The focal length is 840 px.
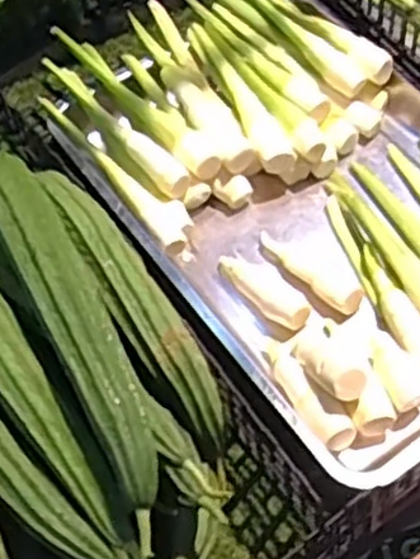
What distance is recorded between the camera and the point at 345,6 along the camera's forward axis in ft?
3.28

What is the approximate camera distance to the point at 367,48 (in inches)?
37.87

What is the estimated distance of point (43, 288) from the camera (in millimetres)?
660

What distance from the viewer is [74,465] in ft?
2.11

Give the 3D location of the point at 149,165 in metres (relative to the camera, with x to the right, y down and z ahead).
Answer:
(-0.064, -0.121, 0.898)

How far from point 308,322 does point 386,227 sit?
0.13m

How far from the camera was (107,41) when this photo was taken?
1058mm

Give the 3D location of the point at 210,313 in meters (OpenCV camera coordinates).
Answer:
(0.000, 0.034, 0.838)

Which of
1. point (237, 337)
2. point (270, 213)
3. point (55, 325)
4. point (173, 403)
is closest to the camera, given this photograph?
point (55, 325)

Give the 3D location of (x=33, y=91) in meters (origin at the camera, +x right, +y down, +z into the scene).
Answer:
(-0.213, -0.227, 1.032)

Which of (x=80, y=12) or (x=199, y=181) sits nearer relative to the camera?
(x=199, y=181)

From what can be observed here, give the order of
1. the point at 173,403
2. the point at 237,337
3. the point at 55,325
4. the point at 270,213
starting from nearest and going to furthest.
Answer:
1. the point at 55,325
2. the point at 173,403
3. the point at 237,337
4. the point at 270,213

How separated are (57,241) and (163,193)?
23.4cm

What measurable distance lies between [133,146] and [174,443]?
1.217 feet

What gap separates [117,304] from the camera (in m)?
0.73

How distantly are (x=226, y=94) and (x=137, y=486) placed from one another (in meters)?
0.52

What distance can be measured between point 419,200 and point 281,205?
0.504 ft

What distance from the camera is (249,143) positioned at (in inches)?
35.62

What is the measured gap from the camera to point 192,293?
0.85m

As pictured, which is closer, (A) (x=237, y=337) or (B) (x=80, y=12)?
(A) (x=237, y=337)

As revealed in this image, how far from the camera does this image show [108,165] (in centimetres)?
90.8

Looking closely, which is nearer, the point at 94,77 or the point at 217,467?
the point at 217,467

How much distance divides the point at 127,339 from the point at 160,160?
24.8 centimetres
